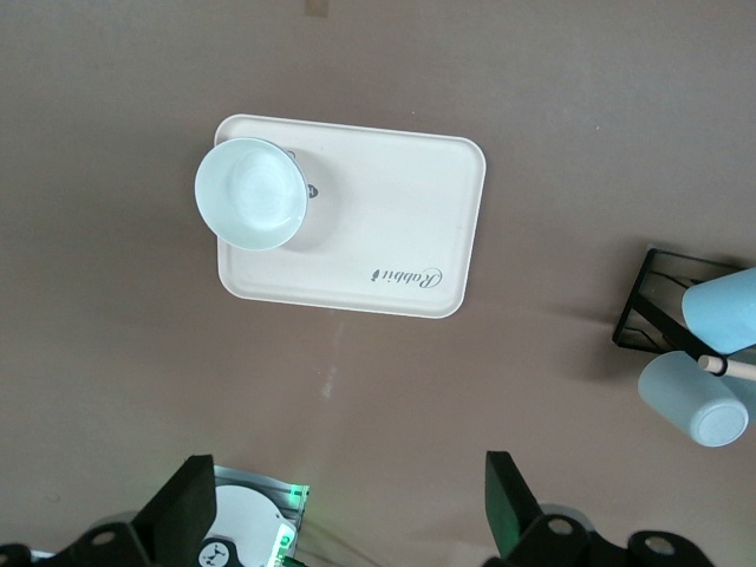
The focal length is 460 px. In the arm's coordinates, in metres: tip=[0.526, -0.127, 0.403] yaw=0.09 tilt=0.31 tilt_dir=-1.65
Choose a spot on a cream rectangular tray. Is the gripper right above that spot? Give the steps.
Cream rectangular tray: at (382, 245)
Going straight down, the gripper lands at: (389, 209)
Offset right in the picture ≈ -0.010 m
Offset up in the picture ≈ -0.043 m
Picture right, in the arm's axes = (cos(yaw), sin(yaw)) = (cos(0.09), sin(0.09)) = (0.996, 0.090)
Picture up, in the arm's axes = (-sin(yaw), cos(yaw)) = (-0.090, 0.996)
Move = offset right × picture right + offset up × picture up = -0.010 × (0.996, 0.090) + (-0.043) × (-0.090, 0.996) = (-0.006, -0.044) m
New position = tip + move = (0.526, -0.127) + (-0.006, -0.044) = (0.520, -0.171) m
Distance to move = √((-0.006)² + (-0.044)²) = 0.044 m
Lined up (within 0.02 m)? 0.044 ≥ 0.02, so no
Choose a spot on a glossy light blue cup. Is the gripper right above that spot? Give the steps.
Glossy light blue cup: at (251, 186)
Going straight down, the gripper lands at: (389, 209)
Offset right in the picture ≈ -0.158 m
Offset up in the picture ≈ 0.033 m
Picture right, in the arm's axes = (cos(yaw), sin(yaw)) = (cos(0.09), sin(0.09)) = (0.996, 0.090)
Picture up, in the arm's axes = (-sin(yaw), cos(yaw)) = (-0.090, 0.996)
Move = offset right × picture right + offset up × picture up = -0.158 × (0.996, 0.090) + 0.033 × (-0.090, 0.996) = (-0.160, 0.019) m
New position = tip + move = (0.526, -0.127) + (-0.160, 0.019) = (0.366, -0.108) m
Distance to move = √((-0.160)² + 0.019²) = 0.161 m
Lined up (within 0.02 m)? 0.161 ≥ 0.02, so no
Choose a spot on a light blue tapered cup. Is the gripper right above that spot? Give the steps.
Light blue tapered cup: at (717, 306)
Going straight down, the gripper lands at: (389, 209)
Offset right in the picture ≈ 0.320 m
Offset up in the picture ≈ -0.069 m
Picture right, in the arm's axes = (cos(yaw), sin(yaw)) = (cos(0.09), sin(0.09)) = (0.996, 0.090)
Picture up, in the arm's axes = (-sin(yaw), cos(yaw)) = (-0.090, 0.996)
Move = offset right × picture right + offset up × picture up = 0.320 × (0.996, 0.090) + (-0.069) × (-0.090, 0.996) = (0.325, -0.040) m
New position = tip + move = (0.526, -0.127) + (0.325, -0.040) = (0.851, -0.167) m
Distance to move = √(0.325² + (-0.040)²) = 0.327 m
Lined up (within 0.02 m)? 0.327 ≥ 0.02, so no
